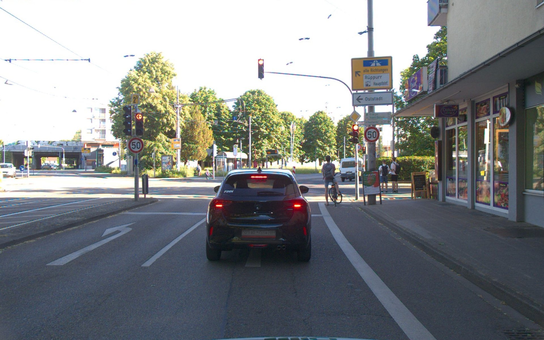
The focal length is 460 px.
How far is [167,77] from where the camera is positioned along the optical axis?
2354 inches

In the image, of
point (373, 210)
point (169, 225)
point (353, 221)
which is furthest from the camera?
point (373, 210)

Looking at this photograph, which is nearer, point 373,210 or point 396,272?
point 396,272

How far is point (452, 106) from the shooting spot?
13835 mm

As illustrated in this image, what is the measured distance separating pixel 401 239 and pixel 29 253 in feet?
23.2

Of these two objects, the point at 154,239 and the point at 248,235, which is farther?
the point at 154,239

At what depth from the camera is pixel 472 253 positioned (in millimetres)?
7332

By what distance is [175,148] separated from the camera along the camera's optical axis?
5530 cm

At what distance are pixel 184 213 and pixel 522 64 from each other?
32.3 ft

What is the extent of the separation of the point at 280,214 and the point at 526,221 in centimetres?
662

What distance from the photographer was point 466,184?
14.6 m

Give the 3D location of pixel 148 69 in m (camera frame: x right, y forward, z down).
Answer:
(-16.53, 58.92, -11.96)

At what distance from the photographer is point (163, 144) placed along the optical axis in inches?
2384

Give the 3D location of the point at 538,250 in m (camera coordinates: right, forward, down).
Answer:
(4.17, 7.28, 1.26)

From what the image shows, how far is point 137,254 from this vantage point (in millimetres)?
7830

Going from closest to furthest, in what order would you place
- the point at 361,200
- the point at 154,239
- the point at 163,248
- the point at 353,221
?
the point at 163,248 < the point at 154,239 < the point at 353,221 < the point at 361,200

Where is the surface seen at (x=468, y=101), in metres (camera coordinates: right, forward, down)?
(5.91, 14.08, -1.94)

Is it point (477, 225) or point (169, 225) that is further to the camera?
point (169, 225)

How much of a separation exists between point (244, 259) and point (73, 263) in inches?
102

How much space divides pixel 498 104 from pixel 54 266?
1100 cm

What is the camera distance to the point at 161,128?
197ft

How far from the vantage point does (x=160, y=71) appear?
58919 millimetres

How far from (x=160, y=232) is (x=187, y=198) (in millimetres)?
9890
